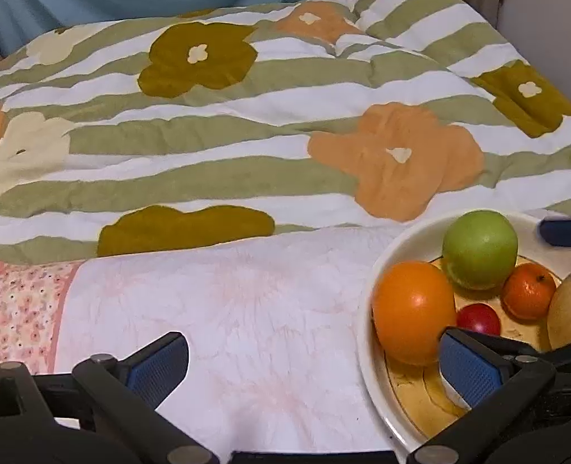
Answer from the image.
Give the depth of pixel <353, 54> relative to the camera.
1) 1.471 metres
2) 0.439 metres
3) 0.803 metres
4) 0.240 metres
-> 3
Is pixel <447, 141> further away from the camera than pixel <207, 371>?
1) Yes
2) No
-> 1
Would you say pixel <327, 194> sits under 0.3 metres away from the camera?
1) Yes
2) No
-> 2
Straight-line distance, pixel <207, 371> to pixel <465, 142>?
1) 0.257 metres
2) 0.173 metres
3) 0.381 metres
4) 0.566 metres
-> 4
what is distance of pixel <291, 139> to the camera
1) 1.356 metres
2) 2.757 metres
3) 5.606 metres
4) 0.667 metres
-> 4
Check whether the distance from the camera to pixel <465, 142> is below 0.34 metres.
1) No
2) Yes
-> 1
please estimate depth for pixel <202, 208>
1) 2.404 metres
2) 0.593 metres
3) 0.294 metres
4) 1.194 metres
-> 2
